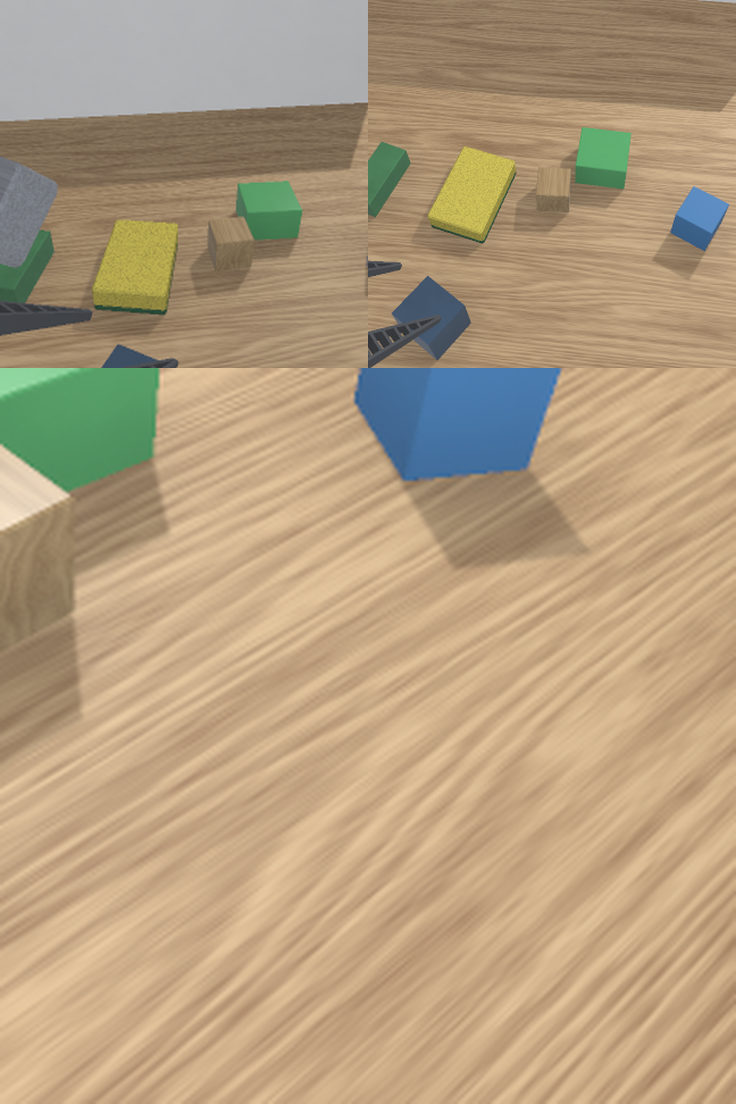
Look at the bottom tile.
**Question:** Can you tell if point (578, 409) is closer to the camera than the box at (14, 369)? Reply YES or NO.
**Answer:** NO

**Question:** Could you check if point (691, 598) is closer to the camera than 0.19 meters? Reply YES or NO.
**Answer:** NO

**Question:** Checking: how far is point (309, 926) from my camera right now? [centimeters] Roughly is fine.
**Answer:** Around 30 centimeters.

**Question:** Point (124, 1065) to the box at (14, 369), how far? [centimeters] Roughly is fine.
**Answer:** About 21 centimeters, straight-line.

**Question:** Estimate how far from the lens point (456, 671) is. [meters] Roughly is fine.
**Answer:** Roughly 0.37 meters.

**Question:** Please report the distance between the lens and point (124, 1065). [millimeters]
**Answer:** 266 millimeters.

